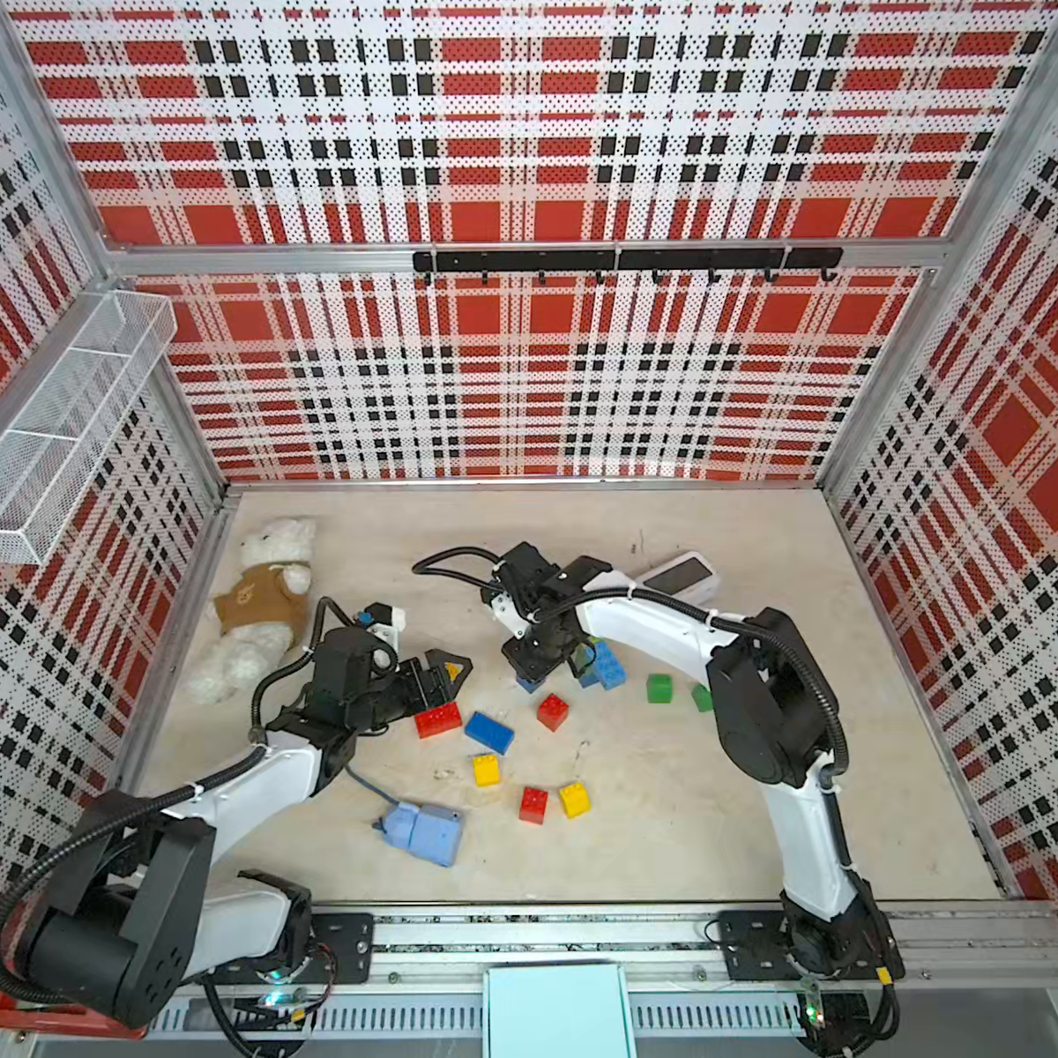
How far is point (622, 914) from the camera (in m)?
0.779
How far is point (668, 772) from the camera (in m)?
0.888
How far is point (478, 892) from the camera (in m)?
0.795
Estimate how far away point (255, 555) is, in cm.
101.5
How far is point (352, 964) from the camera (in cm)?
73.7
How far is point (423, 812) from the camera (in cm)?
80.2
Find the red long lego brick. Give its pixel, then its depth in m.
(434, 721), 0.913 m
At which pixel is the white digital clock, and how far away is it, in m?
(696, 582), 1.025 m
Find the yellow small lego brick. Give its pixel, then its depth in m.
(576, 799), 0.845 m
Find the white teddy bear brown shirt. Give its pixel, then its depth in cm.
(258, 622), 93.4 cm
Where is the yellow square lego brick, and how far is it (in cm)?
(486, 767), 86.8 cm
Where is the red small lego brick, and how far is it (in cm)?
(552, 711), 90.2 cm
